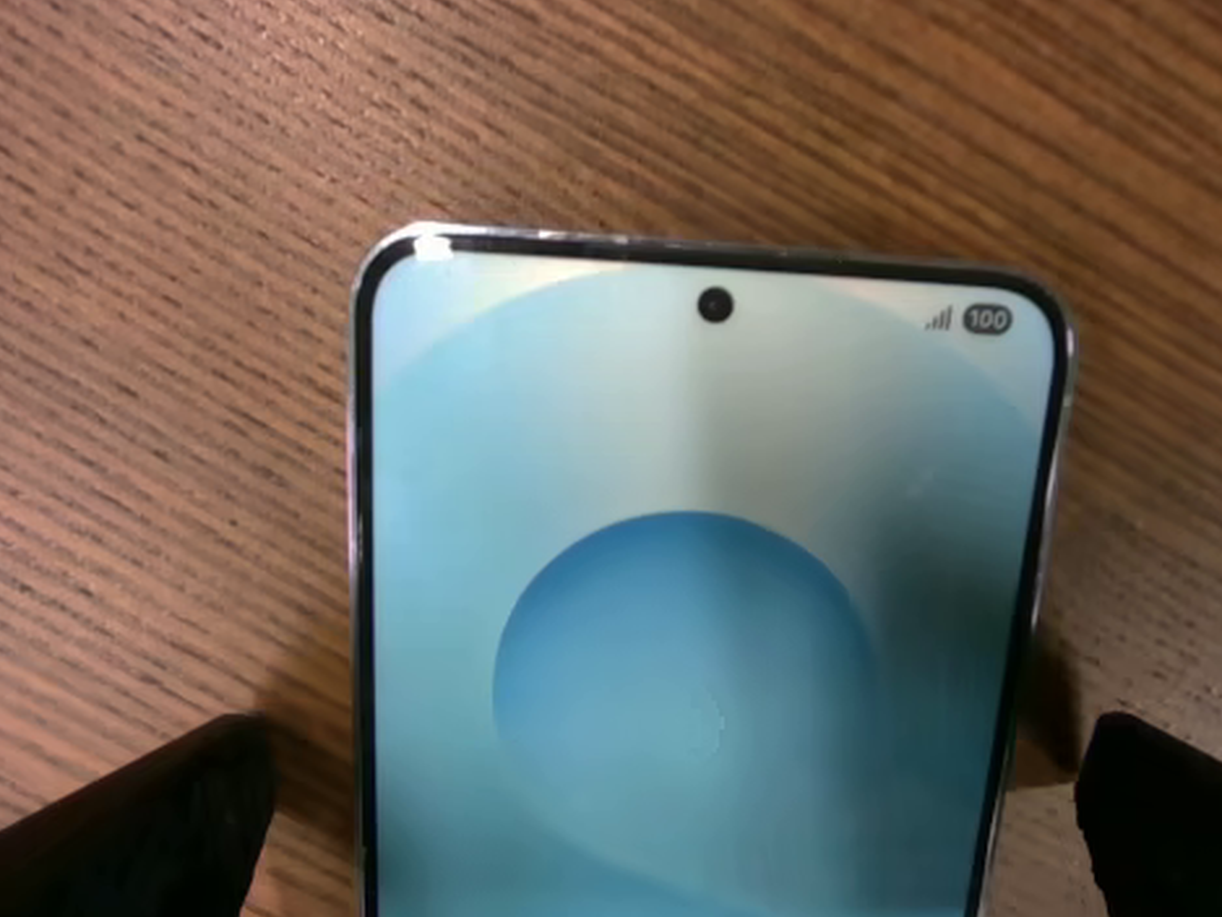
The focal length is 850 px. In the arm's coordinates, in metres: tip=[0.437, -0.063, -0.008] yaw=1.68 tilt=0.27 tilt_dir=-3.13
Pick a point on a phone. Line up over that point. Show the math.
Phone: pixel (702, 444)
Going straight down, the gripper lands at: (677, 756)
Offset right in the image ≈ 0.002 m
Offset up in the image ≈ 0.036 m
Image right, in the arm's axes = (cos(yaw), sin(yaw)) = (cos(1.68), sin(1.68)) = (-0.109, 0.994)
Image up, in the arm's axes = (-sin(yaw), cos(yaw)) = (-0.994, -0.109)
Move = offset right × image right + offset up × image up = 0.002 × (-0.109, 0.994) + 0.036 × (-0.994, -0.109) = (-0.036, -0.002) m
Goal = tip + move = (0.437, -0.063) + (-0.036, -0.002) = (0.401, -0.065) m
Distance to move = √((-0.036)² + (-0.002)²) = 0.036 m
Already lined up (within 0.02 m)? 0.036 ≥ 0.02, so no
